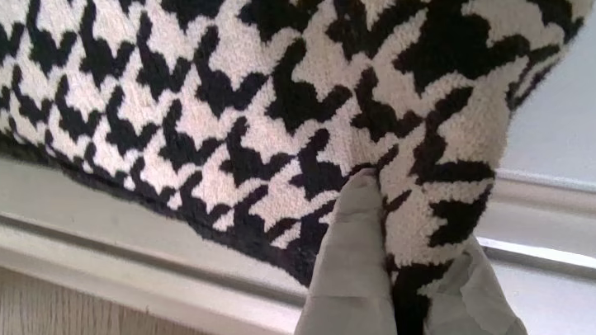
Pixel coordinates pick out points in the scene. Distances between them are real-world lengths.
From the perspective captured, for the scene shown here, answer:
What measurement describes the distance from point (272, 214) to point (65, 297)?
324 millimetres

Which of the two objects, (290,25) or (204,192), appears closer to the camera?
(290,25)

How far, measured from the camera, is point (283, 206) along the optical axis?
0.503 feet

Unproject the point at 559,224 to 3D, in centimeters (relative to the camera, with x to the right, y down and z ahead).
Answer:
(10.4, 2.2, 20.1)

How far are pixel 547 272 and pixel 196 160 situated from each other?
0.470 ft

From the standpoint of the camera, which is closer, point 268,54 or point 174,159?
point 268,54

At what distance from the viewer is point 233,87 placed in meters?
0.14

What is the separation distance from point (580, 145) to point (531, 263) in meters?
0.05

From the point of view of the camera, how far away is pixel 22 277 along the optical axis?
17.18 inches

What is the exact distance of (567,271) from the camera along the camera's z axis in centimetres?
19.9

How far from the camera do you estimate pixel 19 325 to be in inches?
17.26

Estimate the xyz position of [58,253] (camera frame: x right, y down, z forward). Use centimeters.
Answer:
(-14.2, 5.2, 32.2)

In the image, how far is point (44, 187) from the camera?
0.33 m

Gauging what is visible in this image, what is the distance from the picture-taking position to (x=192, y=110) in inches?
6.03

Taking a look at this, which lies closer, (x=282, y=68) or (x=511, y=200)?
(x=282, y=68)

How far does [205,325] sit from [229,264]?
38 millimetres

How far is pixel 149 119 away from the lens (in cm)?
16.4

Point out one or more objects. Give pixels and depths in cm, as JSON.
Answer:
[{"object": "cushion", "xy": [225, 44], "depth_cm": 13.7}]
